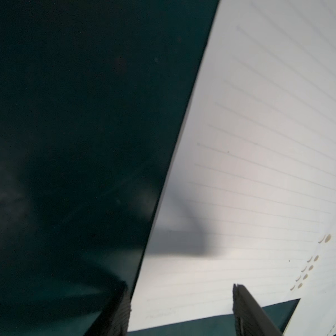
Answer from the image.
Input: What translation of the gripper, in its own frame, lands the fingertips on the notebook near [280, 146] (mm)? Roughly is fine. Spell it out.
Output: right by fifty millimetres, up by fifty-eight millimetres, forward by thirty millimetres
